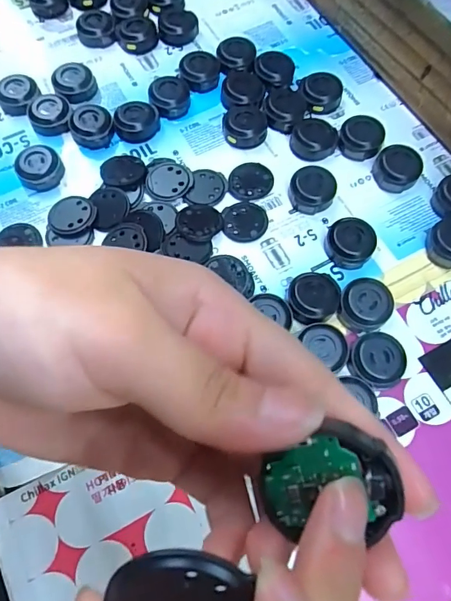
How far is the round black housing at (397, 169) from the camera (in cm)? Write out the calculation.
Edge pixels: (372, 168), (423, 168)
Actual size ≈ 3.4 cm
Size in pixels = 423 - 372 = 51 px
Focal length ≈ 440 px
Distance from the camera = focal length × actual size / size in pixels = 440 × 3.4 / 51 = 29.3 cm
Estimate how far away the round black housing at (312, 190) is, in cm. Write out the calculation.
Edge pixels: (312, 165), (312, 214)
Actual size ≈ 3.2 cm
Size in pixels = 214 - 165 = 49 px
Distance from the camera = focal length × actual size / size in pixels = 440 × 3.2 / 49 = 28.7 cm
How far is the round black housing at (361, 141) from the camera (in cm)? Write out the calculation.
Edge pixels: (338, 138), (384, 138)
Actual size ≈ 3.1 cm
Size in pixels = 384 - 338 = 46 px
Distance from the camera = focal length × actual size / size in pixels = 440 × 3.1 / 46 = 29.7 cm
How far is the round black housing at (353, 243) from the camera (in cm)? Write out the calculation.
Edge pixels: (324, 243), (377, 243)
Actual size ≈ 3.2 cm
Size in pixels = 377 - 324 = 53 px
Distance from the camera = focal length × actual size / size in pixels = 440 × 3.2 / 53 = 26.6 cm
